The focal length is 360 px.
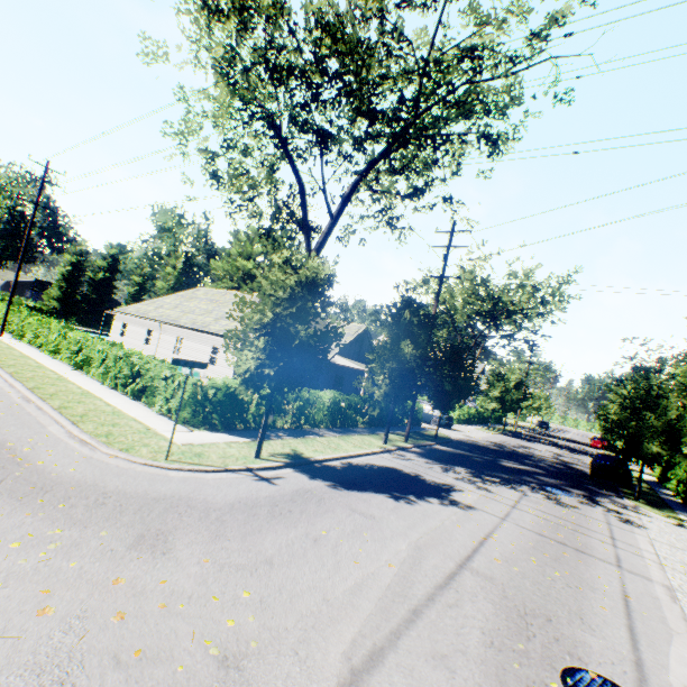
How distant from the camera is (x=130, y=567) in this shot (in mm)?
4781

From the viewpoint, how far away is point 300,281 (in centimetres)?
1006

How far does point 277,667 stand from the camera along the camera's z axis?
3.79 meters

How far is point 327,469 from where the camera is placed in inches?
443

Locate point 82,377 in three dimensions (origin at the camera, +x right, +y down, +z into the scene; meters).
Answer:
(-11.77, 1.56, 16.09)

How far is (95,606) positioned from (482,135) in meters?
23.9

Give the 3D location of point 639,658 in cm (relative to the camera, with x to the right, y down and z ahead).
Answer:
(450, 480, 544)

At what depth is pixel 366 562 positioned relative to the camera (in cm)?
628

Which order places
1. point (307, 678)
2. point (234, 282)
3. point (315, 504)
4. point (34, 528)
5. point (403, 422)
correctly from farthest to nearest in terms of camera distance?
point (234, 282) > point (403, 422) > point (315, 504) > point (34, 528) > point (307, 678)

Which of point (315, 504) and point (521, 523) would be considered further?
point (521, 523)

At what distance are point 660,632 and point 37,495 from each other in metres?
11.0

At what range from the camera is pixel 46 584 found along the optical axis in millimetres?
4166

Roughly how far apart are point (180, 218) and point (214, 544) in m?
75.9

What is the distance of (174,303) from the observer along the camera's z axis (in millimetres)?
34945

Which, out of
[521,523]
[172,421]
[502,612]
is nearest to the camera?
[502,612]

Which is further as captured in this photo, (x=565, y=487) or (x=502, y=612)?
(x=565, y=487)

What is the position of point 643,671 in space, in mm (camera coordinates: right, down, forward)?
(4337, 4750, 5158)

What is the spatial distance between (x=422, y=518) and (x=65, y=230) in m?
86.1

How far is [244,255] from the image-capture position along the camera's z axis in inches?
2568

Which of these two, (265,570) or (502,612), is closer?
(265,570)

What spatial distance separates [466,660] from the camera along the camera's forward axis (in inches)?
178

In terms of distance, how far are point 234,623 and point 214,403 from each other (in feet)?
28.2

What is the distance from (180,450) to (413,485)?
722 centimetres
